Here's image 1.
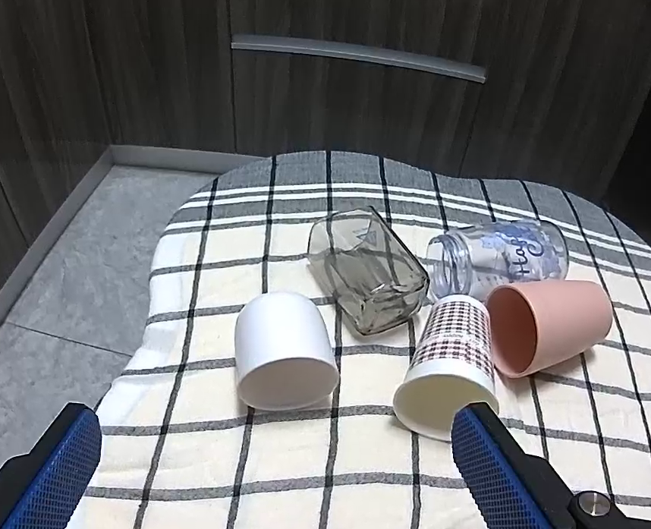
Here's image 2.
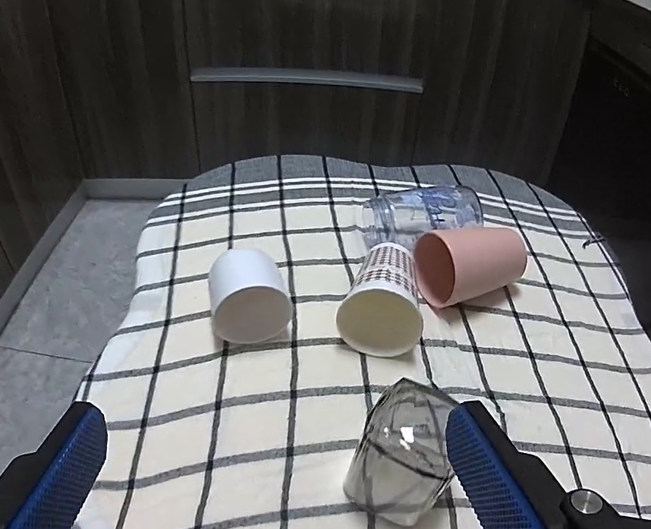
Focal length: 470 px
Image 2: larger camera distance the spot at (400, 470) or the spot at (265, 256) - the spot at (265, 256)
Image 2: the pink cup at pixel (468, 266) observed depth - 16.6 in
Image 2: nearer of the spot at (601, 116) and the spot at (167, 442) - the spot at (167, 442)
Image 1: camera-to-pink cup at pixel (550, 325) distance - 12.7 in
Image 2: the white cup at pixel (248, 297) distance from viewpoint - 14.6 in
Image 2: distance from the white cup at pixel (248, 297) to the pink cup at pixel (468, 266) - 8.0 in
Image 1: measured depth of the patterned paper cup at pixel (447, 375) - 11.1 in
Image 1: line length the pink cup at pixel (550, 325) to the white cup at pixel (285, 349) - 7.8 in
